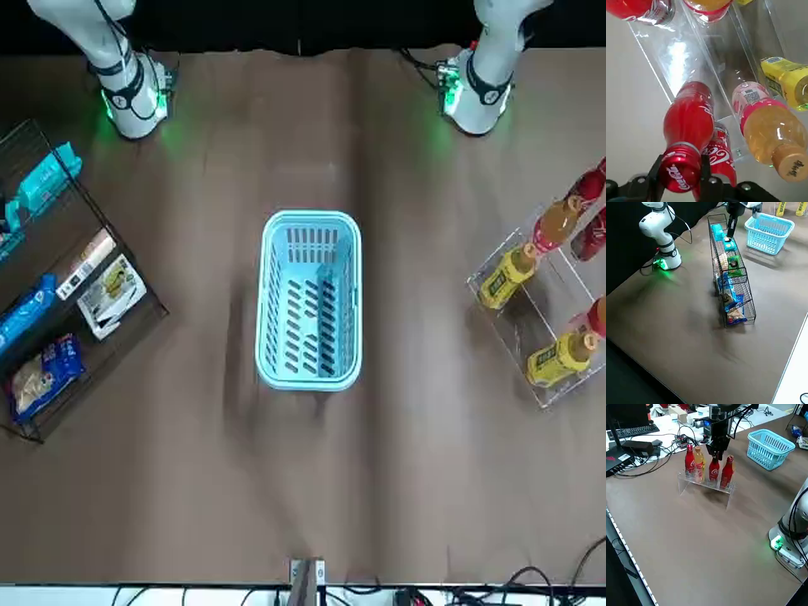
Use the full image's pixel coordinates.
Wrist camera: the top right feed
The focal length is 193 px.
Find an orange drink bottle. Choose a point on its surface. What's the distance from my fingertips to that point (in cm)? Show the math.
Where the fingertips would meet: pixel (684, 164), depth ≈ 15.6 cm
Orange drink bottle: pixel (773, 130), depth ≈ 20.2 cm
Ahead = object depth − fingertip depth = 20.2 − 15.6 = 4.6 cm
Right of the fingertips ≈ 9.2 cm
Down from the fingertips ≈ -2.1 cm
Straight-line distance = √(ahead² + right² + down²) = √(4.6² + 9.2² + (-2.1)²) = 10.5 cm
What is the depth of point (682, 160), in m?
0.123
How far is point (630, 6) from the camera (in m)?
0.148
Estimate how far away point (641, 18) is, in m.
0.178
